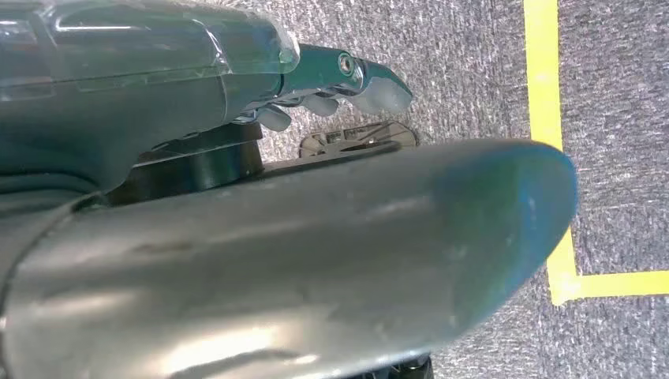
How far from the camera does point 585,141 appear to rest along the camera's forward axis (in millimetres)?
364

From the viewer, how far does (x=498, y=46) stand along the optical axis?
369mm

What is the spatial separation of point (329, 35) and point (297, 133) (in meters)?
0.132

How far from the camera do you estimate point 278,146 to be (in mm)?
489

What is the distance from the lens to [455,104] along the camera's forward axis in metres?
0.399

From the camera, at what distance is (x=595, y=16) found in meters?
0.334

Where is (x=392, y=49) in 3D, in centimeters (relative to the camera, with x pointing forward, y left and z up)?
(40.7, -6.9, 16.5)

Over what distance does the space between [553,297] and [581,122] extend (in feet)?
0.698

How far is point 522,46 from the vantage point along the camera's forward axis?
14.23 inches

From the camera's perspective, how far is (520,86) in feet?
1.220

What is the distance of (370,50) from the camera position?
416mm

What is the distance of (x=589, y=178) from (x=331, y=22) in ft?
1.147

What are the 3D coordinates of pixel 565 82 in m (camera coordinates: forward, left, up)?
(0.356, -0.243, 0.110)

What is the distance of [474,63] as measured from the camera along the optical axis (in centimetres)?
38.1

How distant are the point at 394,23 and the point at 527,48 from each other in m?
0.147

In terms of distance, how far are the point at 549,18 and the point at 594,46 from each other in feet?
0.171

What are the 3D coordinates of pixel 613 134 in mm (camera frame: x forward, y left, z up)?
(353, -292, 55)

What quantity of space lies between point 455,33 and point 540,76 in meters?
0.102
